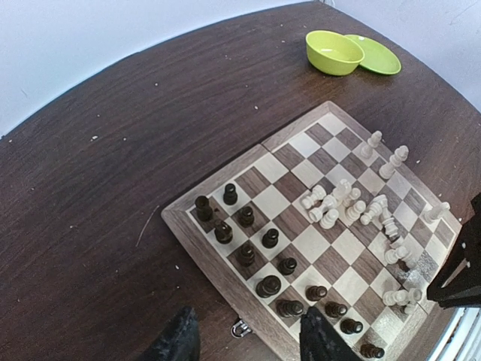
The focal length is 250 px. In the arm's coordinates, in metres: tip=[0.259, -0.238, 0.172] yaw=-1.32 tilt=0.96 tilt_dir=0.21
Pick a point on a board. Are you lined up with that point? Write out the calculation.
Board: pixel (316, 150)
Going straight down, the gripper lands at: (242, 321)
Error right in the picture ~ 0.089 m
Error up in the picture ~ 0.195 m
Picture right, in the arm's axes = (cos(yaw), sin(yaw)) = (cos(-1.32), sin(-1.32)) = (0.248, -0.969)
Picture up, in the arm's axes = (-sin(yaw), cos(yaw)) = (0.969, 0.248)
Move = error right * picture right + error up * picture up = 0.089 * (0.248, -0.969) + 0.195 * (0.969, 0.248) = (0.211, -0.038) m
New position = tip + move = (0.259, -0.238) + (0.211, -0.038) = (0.470, -0.276) m
Distance to move = sqrt(0.211**2 + (-0.038)**2) = 0.214 m
Lined up (within 0.02 m)? 0.214 >= 0.02, so no
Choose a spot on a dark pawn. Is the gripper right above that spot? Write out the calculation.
Dark pawn: pixel (229, 191)
Going straight down, the gripper lands at: (242, 321)
Error right in the picture ~ -0.015 m
Error up in the picture ~ 0.119 m
Picture right, in the arm's axes = (cos(yaw), sin(yaw)) = (cos(-1.32), sin(-1.32)) = (0.248, -0.969)
Picture up, in the arm's axes = (-sin(yaw), cos(yaw)) = (0.969, 0.248)
Move = error right * picture right + error up * picture up = -0.015 * (0.248, -0.969) + 0.119 * (0.969, 0.248) = (0.112, 0.044) m
New position = tip + move = (0.259, -0.238) + (0.112, 0.044) = (0.371, -0.194) m
Distance to move = sqrt(0.112**2 + 0.044**2) = 0.120 m
Lined up (within 0.02 m)? 0.120 >= 0.02, so no
